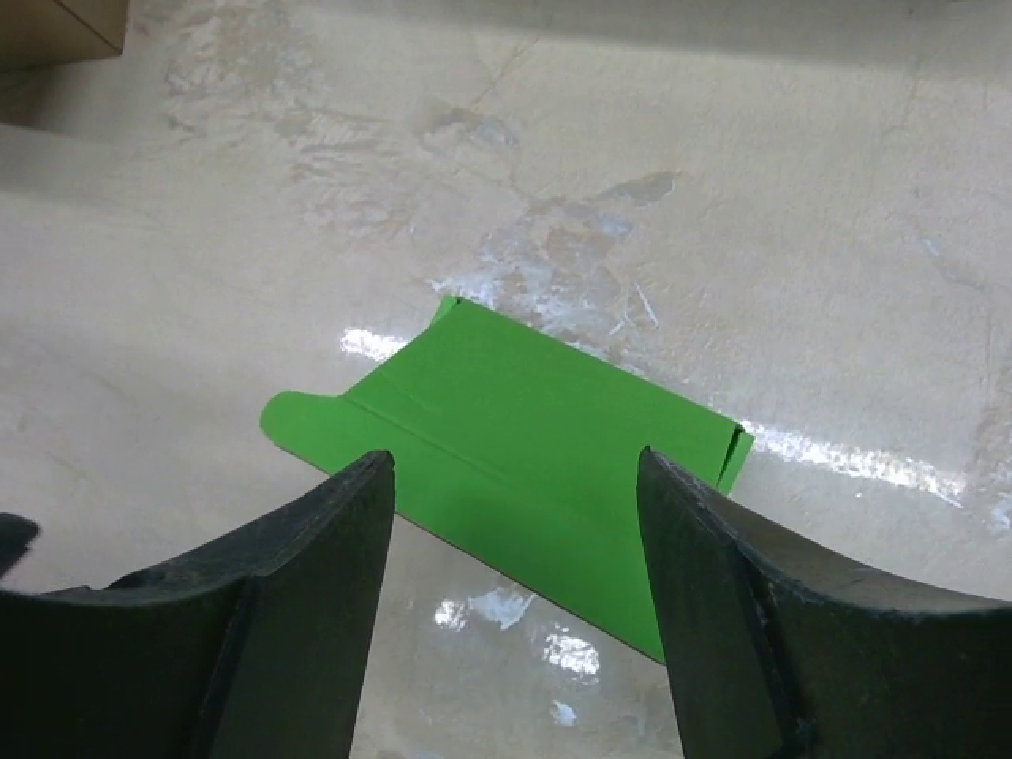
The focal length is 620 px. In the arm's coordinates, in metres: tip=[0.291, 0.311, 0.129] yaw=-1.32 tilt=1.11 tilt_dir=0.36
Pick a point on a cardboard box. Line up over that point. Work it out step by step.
Cardboard box: pixel (43, 32)
Where the gripper would land: (537, 475)
Offset right in the picture ≈ -0.266 m
Offset up in the picture ≈ 0.234 m
Picture right, in the arm's axes = (cos(yaw), sin(yaw)) = (cos(-1.32), sin(-1.32)) = (0.248, -0.969)
Picture up, in the arm's axes = (-sin(yaw), cos(yaw)) = (0.969, 0.248)
Move = offset right × picture right + offset up × picture up = -0.266 × (0.248, -0.969) + 0.234 × (0.969, 0.248) = (0.161, 0.316) m
Target = tip + move = (0.291, 0.311) + (0.161, 0.316) = (0.452, 0.627) m
Length of the move = √(0.161² + 0.316²) = 0.355 m
Already lined up (within 0.02 m)? 0.355 ≥ 0.02, so no
